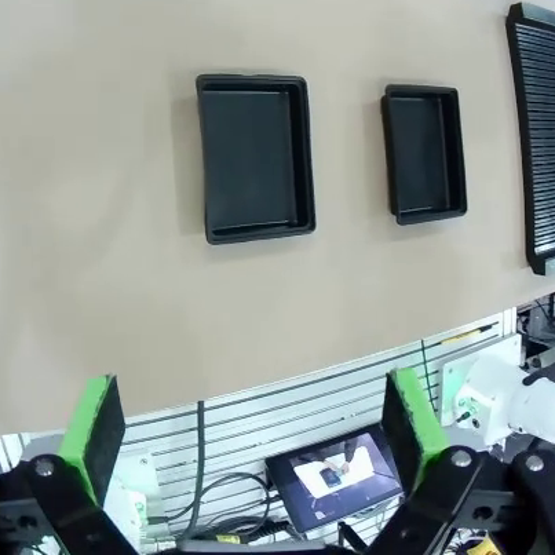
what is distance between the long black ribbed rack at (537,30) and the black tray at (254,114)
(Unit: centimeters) 58.8
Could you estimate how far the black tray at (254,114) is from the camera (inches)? 23.1
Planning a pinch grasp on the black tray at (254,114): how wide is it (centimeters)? 12.8
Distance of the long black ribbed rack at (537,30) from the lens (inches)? 29.5
